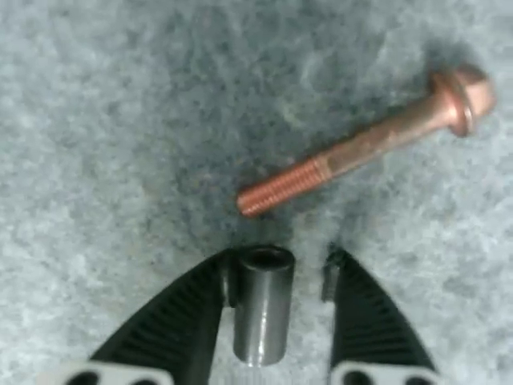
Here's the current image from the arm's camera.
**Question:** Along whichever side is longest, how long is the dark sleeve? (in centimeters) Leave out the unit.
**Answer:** 3.7

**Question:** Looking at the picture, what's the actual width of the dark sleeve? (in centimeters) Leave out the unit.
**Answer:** 2.0

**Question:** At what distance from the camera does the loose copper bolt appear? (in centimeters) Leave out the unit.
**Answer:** 10.3

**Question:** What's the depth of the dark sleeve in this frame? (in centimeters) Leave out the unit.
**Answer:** 10.5

